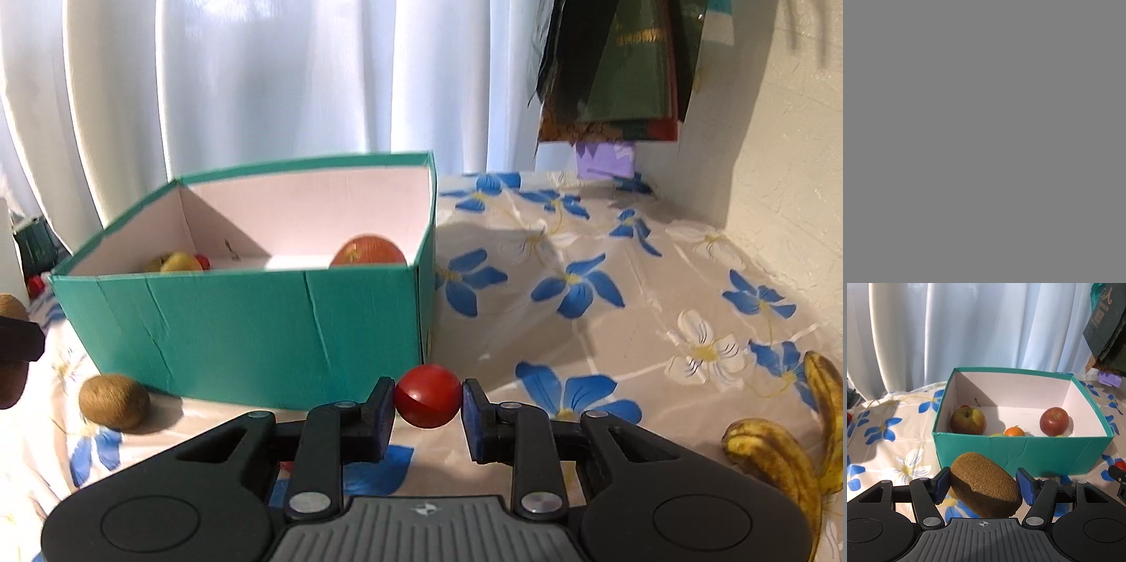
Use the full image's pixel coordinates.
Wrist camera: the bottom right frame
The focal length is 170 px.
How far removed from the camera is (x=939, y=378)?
1.711 feet

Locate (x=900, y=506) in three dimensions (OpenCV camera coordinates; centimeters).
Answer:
(-13.8, 13.4, 23.2)

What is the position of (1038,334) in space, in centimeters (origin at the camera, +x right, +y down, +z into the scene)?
(17.6, -29.5, 51.5)

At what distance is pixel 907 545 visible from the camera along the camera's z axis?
0.043 metres

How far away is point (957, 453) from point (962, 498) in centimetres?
11.8

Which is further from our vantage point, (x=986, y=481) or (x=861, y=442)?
(x=861, y=442)

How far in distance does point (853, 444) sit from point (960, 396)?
290 mm

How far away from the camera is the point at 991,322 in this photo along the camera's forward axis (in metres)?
0.459

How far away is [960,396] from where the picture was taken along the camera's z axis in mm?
415

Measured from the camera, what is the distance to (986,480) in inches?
4.82

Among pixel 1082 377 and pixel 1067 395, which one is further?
pixel 1082 377

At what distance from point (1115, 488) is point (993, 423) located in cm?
30.7

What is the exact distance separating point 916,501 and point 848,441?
0.395 m

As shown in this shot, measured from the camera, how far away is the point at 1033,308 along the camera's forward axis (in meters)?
0.452

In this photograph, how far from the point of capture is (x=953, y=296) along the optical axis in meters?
0.360

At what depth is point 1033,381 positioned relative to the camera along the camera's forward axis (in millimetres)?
386

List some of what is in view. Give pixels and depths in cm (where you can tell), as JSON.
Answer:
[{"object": "yellow-green apple", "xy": [968, 421], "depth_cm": 31.3}, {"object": "teal box", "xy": [1020, 454], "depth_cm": 24.1}, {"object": "brown kiwi", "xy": [985, 488], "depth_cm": 11.9}, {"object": "red apple", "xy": [1054, 421], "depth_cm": 34.1}, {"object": "small orange", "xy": [1014, 431]}]

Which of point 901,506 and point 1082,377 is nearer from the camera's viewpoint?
point 901,506
